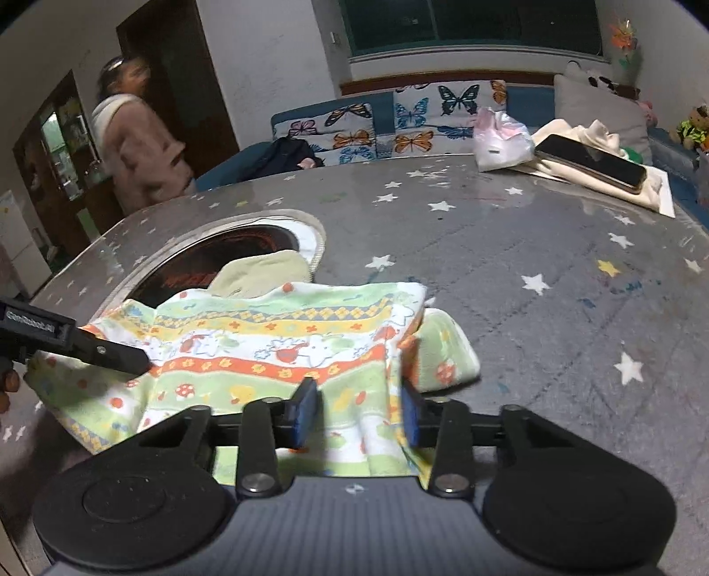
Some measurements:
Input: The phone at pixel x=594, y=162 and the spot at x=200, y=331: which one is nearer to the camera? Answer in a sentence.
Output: Of the phone at pixel x=594, y=162 and the spot at x=200, y=331, the shallower in depth is the spot at x=200, y=331.
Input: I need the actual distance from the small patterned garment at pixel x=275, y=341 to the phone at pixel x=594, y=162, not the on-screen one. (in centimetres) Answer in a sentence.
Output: The vector from the small patterned garment at pixel x=275, y=341 to the phone at pixel x=594, y=162 has a length of 44.6 cm.
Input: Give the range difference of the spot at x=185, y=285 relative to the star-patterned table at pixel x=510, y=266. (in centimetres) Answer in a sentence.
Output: The distance from the camera to the spot at x=185, y=285 minus the distance to the star-patterned table at pixel x=510, y=266 comes out to 9.7 cm.
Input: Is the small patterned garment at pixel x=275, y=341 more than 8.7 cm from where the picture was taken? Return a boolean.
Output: true
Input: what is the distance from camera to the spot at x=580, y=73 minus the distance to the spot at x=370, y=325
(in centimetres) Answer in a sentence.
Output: In this image, the spot at x=580, y=73 is behind the spot at x=370, y=325 by roughly 97.9 cm.
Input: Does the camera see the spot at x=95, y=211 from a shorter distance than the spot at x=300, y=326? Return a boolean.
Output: false
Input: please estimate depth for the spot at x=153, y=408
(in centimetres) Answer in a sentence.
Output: Judging by eye, the spot at x=153, y=408 is 17.2 cm from the camera.
